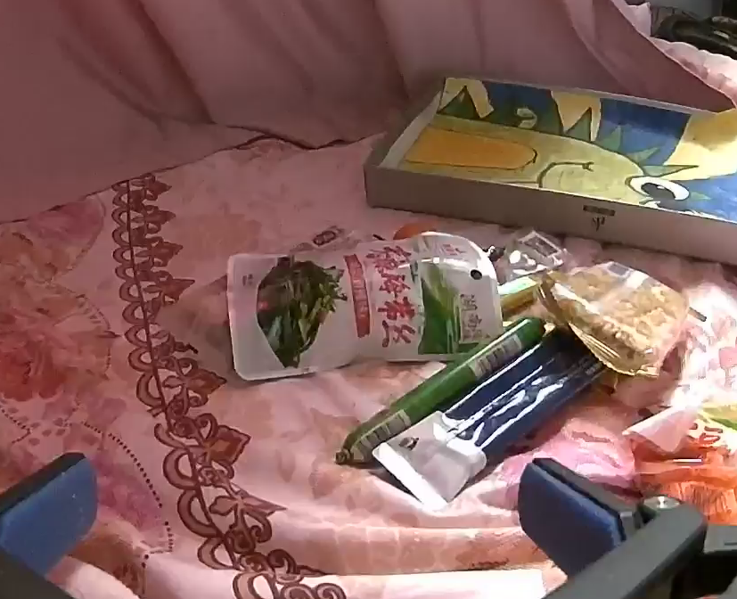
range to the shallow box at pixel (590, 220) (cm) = 46
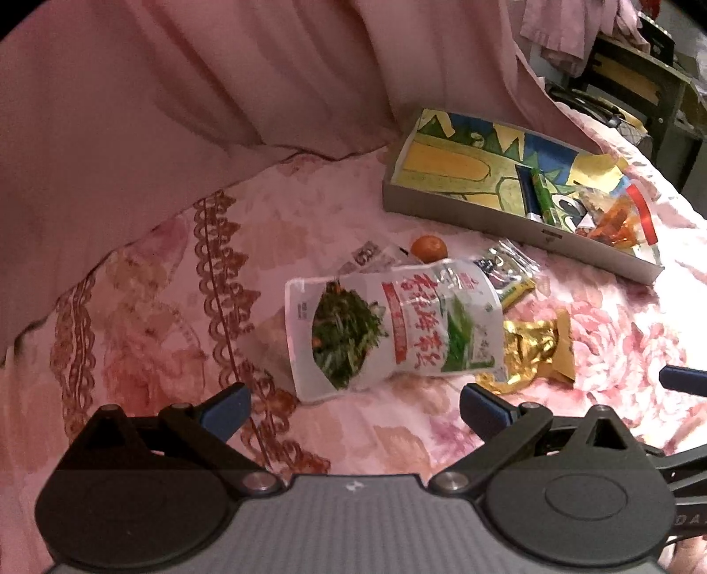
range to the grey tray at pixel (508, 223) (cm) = 30
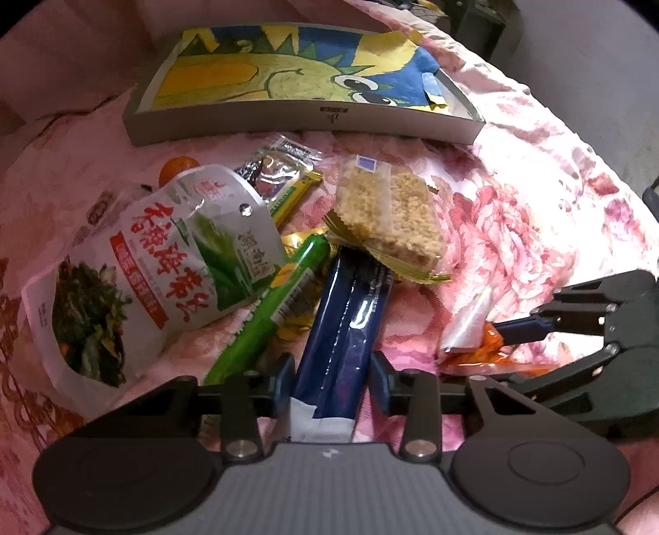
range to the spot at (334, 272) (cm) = 17
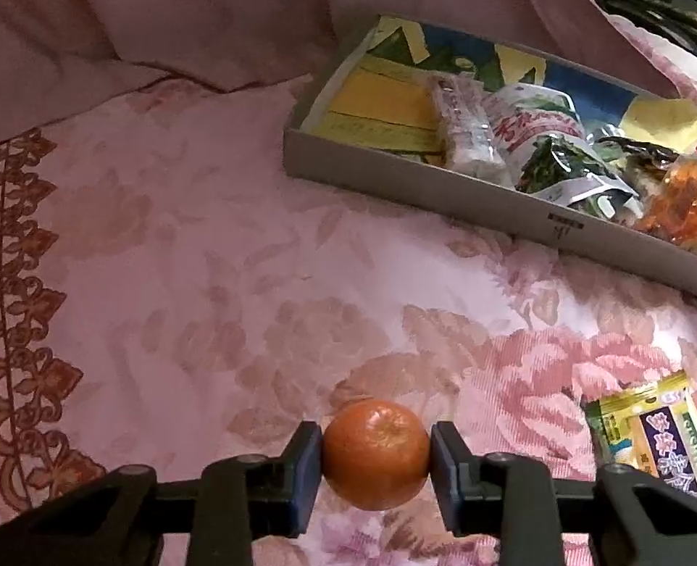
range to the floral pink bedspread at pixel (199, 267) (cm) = 28
